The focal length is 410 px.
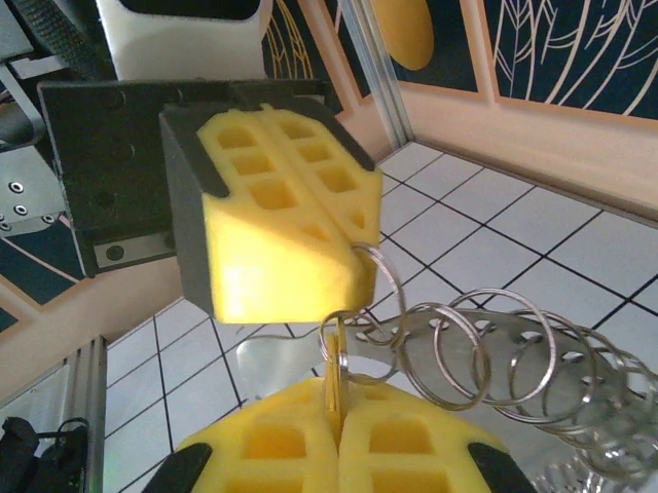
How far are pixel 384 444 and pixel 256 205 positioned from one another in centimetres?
5.4

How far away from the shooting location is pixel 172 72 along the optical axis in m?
0.133

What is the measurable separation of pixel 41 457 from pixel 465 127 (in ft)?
2.668

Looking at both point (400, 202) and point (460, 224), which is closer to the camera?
point (460, 224)

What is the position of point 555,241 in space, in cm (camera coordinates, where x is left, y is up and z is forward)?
(-27.5, 1.1, 48.8)

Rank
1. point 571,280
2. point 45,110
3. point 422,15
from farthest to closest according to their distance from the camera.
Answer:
1. point 422,15
2. point 571,280
3. point 45,110

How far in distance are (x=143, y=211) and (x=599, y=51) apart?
478 mm

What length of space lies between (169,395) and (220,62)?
0.549 metres

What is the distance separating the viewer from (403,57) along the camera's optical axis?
0.713 meters

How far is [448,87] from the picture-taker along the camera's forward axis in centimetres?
65.6

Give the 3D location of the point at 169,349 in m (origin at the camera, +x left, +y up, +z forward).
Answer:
(0.257, -0.160, 0.652)

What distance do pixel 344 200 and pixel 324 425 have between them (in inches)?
2.06

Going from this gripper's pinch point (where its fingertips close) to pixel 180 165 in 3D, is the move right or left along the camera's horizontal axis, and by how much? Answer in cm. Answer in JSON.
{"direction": "left", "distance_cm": 3.8}

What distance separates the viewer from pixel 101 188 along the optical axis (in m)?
0.124

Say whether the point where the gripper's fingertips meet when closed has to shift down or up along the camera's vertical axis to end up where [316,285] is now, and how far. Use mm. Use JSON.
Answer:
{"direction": "up", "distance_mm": 27}

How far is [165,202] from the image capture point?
13.7 cm

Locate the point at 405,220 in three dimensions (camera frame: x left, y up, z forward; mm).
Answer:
(-121, 48, 641)

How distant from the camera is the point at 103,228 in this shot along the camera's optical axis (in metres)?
0.133

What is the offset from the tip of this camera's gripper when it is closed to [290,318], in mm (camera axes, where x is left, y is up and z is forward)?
(11, 19, 1)

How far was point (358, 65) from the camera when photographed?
76.8 centimetres

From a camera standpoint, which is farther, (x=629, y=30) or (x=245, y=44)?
(x=629, y=30)

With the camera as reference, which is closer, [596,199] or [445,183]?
[596,199]

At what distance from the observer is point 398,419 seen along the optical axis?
0.071m

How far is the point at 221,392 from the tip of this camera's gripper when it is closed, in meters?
0.491

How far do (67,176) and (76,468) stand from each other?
582mm

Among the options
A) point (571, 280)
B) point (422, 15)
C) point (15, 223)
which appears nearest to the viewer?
point (15, 223)

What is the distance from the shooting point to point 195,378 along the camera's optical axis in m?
0.577
